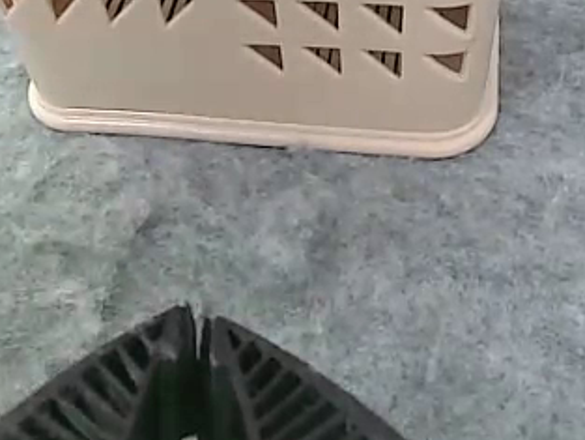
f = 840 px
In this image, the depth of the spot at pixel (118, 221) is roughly 231 mm.
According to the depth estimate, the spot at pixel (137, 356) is 124 mm from the camera.
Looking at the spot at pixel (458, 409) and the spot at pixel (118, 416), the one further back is the spot at pixel (458, 409).
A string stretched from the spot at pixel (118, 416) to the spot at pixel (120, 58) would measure 141 mm.
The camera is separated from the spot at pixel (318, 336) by 207 mm.
